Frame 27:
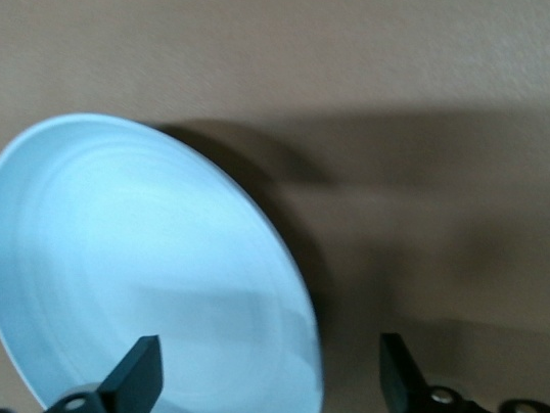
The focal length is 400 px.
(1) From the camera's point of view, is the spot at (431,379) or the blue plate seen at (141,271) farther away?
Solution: blue plate seen at (141,271)
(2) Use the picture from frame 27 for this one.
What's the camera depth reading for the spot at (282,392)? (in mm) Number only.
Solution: 185
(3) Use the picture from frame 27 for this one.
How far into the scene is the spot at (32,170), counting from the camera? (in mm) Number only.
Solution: 207
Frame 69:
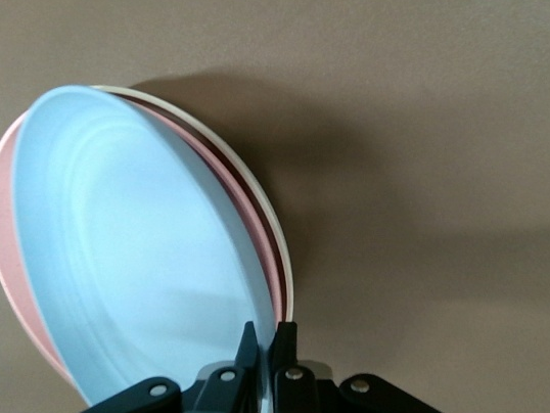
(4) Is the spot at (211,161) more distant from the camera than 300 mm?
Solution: no
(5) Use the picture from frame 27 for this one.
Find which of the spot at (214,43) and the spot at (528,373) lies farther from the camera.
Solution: spot at (214,43)
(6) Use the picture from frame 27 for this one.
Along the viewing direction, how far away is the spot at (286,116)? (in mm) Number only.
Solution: 165
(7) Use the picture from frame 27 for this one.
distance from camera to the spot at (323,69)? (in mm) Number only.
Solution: 154
